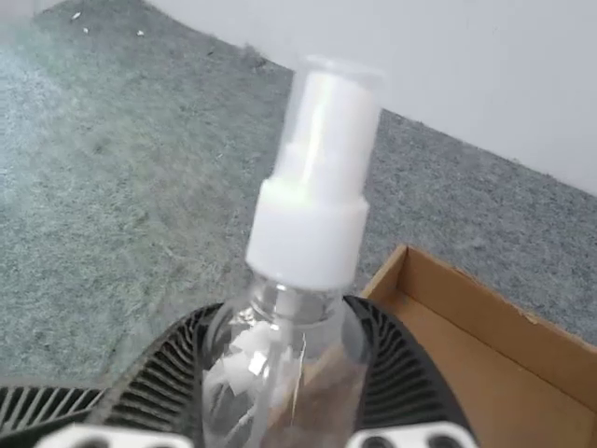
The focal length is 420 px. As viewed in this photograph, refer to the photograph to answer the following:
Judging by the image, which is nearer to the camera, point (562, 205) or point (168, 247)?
point (168, 247)

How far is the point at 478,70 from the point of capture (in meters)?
0.43

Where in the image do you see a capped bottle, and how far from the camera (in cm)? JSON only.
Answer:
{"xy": [280, 373], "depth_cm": 9.9}

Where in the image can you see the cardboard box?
(485, 322)

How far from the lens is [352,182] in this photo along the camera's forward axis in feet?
0.29

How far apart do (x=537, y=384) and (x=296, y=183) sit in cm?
29.9

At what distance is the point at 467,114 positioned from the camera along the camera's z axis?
0.47m

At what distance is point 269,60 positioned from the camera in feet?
1.84

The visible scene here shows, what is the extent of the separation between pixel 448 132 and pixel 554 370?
0.954 ft

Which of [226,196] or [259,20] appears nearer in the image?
[226,196]

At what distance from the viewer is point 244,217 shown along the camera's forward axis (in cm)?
38.4

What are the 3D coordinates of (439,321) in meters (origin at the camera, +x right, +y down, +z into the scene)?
(0.104, 0.076, 0.331)

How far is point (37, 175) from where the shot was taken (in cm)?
37.7

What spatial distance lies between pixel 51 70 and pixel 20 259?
284mm

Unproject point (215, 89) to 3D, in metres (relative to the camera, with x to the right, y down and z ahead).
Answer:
(-0.108, -0.159, 0.496)

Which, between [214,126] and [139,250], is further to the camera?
[214,126]

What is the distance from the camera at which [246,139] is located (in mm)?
448

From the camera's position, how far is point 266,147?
0.44 metres

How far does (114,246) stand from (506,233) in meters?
0.36
